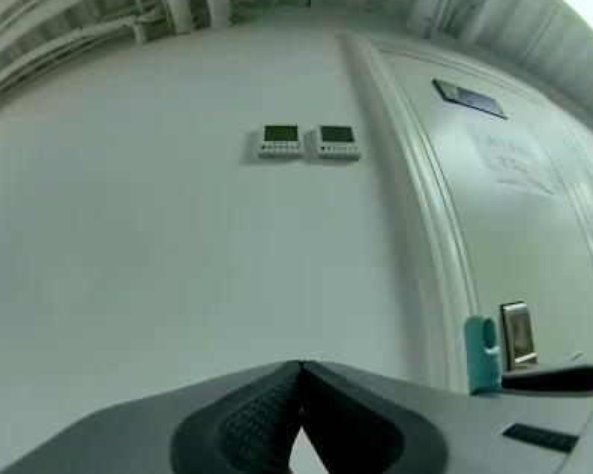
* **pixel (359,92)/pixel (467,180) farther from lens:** pixel (359,92)
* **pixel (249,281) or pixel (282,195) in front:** pixel (249,281)
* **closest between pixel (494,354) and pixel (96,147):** pixel (494,354)
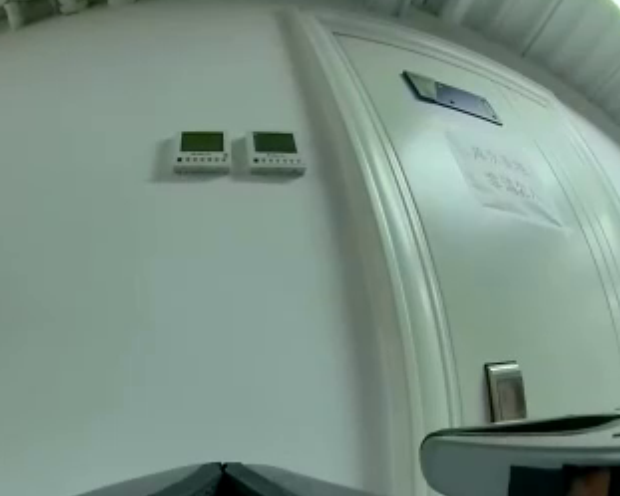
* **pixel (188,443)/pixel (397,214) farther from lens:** pixel (397,214)
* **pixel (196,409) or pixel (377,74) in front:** pixel (196,409)
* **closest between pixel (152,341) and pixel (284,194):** pixel (152,341)
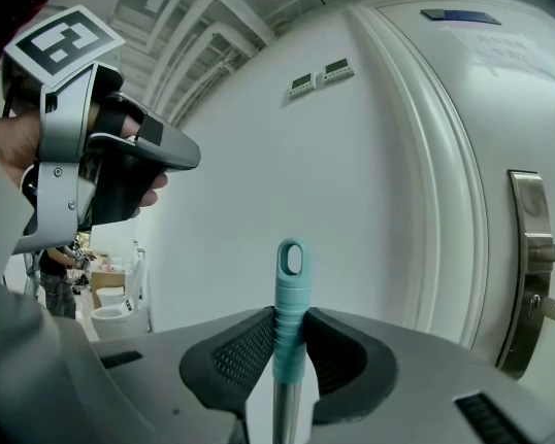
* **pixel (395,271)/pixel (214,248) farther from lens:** pixel (214,248)
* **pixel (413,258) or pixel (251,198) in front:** pixel (413,258)
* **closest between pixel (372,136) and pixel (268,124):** pixel (372,136)
